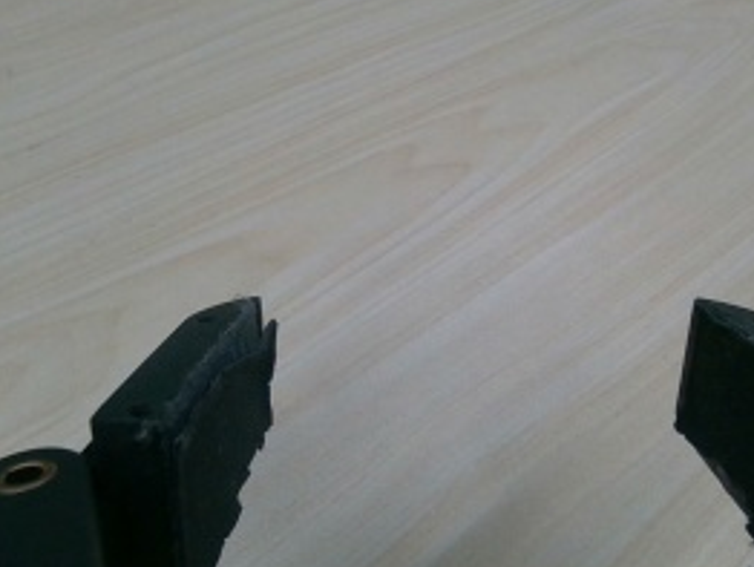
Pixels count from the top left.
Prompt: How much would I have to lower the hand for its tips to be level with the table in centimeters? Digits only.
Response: 6.8

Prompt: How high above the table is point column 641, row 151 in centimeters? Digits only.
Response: 0.0

